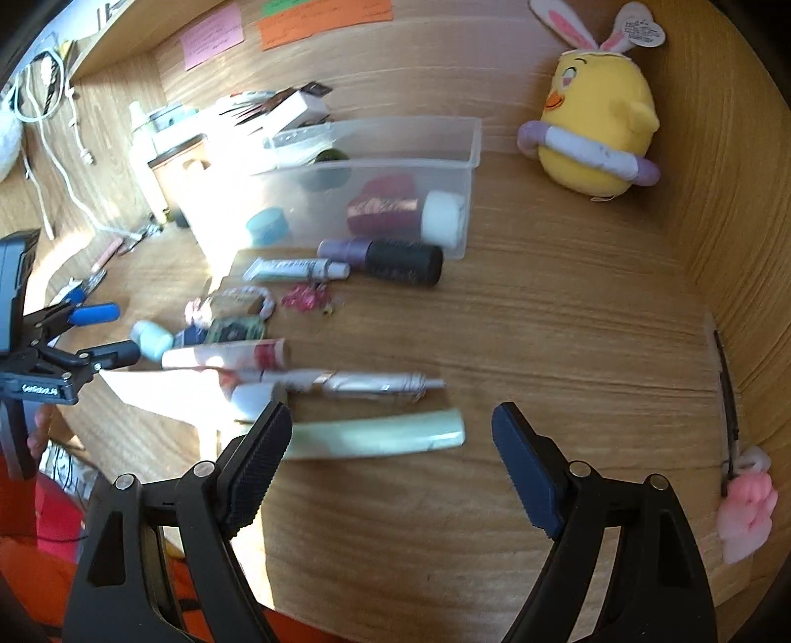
Question: Suppose the image is rotated 180 degrees. Which of the small white tube at (296,269) or the pale green tube at (375,437) would end up nearer the bottom edge?
A. the small white tube B. the pale green tube
Answer: A

Question: Using a camera frame where z increases straight out from the lens, is the z value of the black cap at (386,257) larger than that of the pale green tube at (375,437)?
A. no B. yes
Answer: B

Question: Suppose a laser rangefinder on the camera measures both. Which reflection returns sooner, the yellow plush chick or the pale green tube at (375,437)?
A. the pale green tube B. the yellow plush chick
Answer: A

Question: Which appears later when sweeping across the photo from left to right, the pale green tube at (375,437) or the yellow plush chick?
A. the pale green tube B. the yellow plush chick
Answer: B

Question: Scrolling through this picture from its lower end, which of the yellow plush chick or the pale green tube at (375,437) do you come across first?
A. the yellow plush chick B. the pale green tube
Answer: B

Question: If someone behind the camera can't find the yellow plush chick, should I say check to the right or left of the small white tube at (296,269)?
A. right B. left
Answer: A

